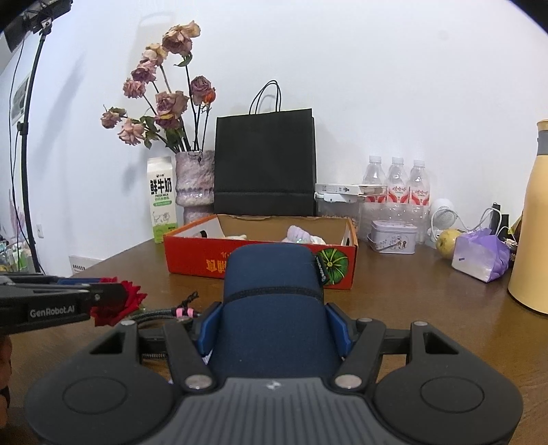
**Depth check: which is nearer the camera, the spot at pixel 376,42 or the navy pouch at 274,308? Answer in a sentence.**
Between the spot at pixel 376,42 and the navy pouch at 274,308, the one closer to the camera is the navy pouch at 274,308.

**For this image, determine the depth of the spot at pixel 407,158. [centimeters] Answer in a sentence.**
The spot at pixel 407,158 appears at a camera distance of 59 centimeters.

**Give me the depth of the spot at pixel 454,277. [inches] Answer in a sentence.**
The spot at pixel 454,277 appears at a camera distance of 15 inches.

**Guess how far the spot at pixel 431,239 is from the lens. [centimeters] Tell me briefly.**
The depth of the spot at pixel 431,239 is 58 centimeters.

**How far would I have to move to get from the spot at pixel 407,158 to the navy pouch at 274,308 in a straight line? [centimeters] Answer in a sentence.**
distance from the spot at pixel 407,158 to the navy pouch at 274,308 is roughly 65 centimeters

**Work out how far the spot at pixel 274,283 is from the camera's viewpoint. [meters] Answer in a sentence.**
The camera sees the spot at pixel 274,283 at a depth of 0.14 meters.

